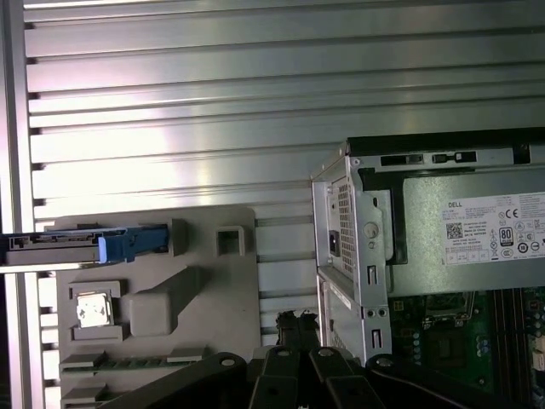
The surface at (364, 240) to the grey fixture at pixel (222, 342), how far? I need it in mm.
around 231 mm
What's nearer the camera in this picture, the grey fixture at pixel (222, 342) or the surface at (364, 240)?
the surface at (364, 240)
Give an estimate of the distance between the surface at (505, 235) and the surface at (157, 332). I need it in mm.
around 238 mm
